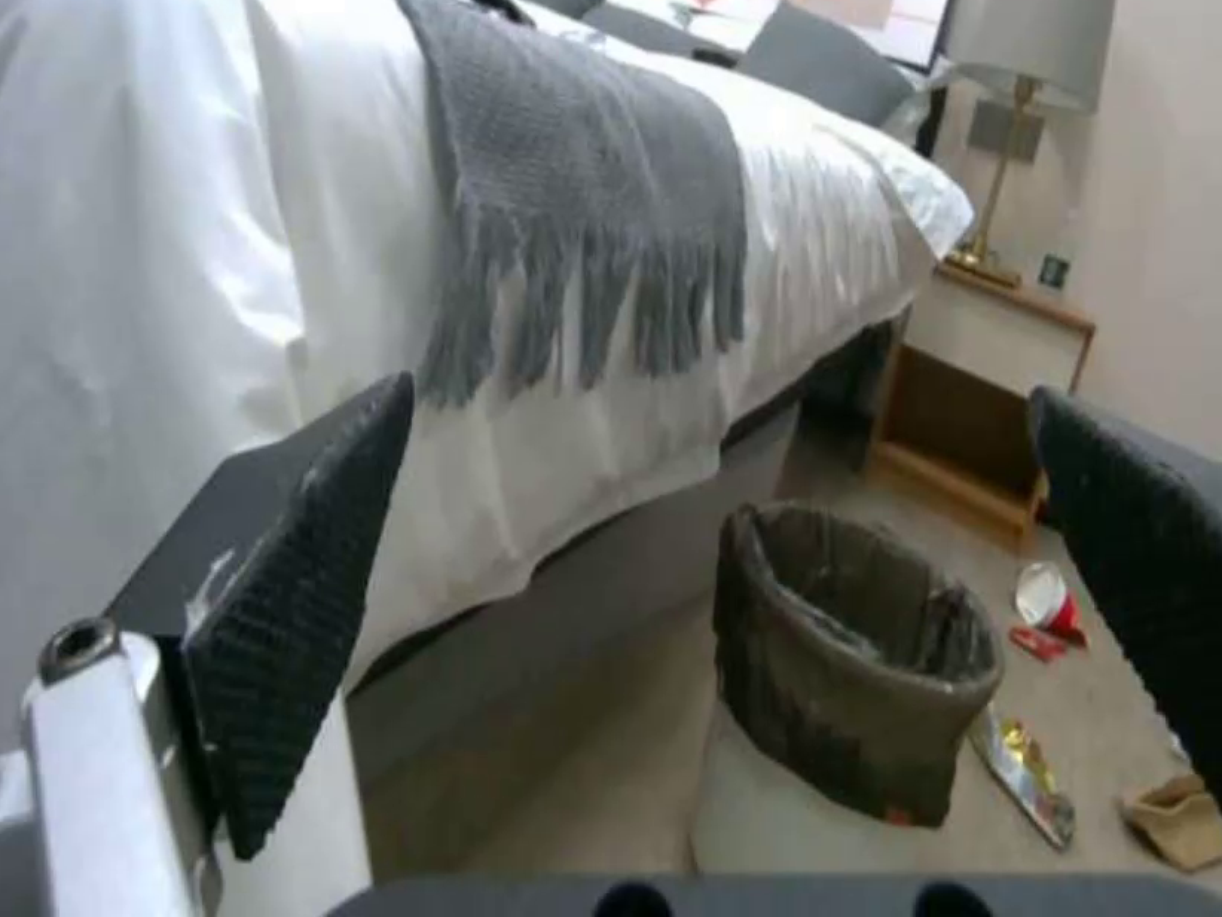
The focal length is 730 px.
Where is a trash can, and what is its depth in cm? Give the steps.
Pixel: (855, 654)
Edges: (718, 684), (981, 710)
Apparent size = √((981 - 718)² + (710 - 684)²) = 264 px
Physical size ≈ 21.3 cm
Depth = focal length × physical size / apparent size = 730 × 21.3 / 264 = 58.9 cm
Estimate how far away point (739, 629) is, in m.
0.626
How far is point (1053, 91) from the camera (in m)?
1.612
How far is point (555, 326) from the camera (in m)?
0.490
